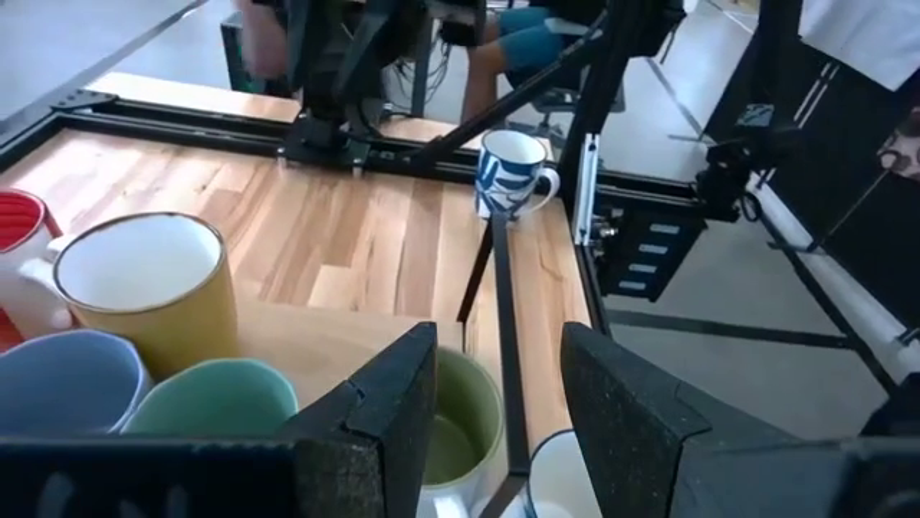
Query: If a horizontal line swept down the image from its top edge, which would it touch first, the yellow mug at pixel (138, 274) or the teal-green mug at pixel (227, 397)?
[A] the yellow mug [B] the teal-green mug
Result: [A]
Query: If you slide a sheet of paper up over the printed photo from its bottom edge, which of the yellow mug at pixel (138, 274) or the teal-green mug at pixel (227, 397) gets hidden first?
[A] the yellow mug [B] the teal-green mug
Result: [B]
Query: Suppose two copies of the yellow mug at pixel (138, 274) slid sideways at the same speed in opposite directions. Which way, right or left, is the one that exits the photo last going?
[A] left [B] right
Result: [B]
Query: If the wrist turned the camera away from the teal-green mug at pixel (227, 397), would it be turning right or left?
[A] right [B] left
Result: [A]
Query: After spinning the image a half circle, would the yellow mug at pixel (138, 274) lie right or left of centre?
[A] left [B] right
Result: [B]
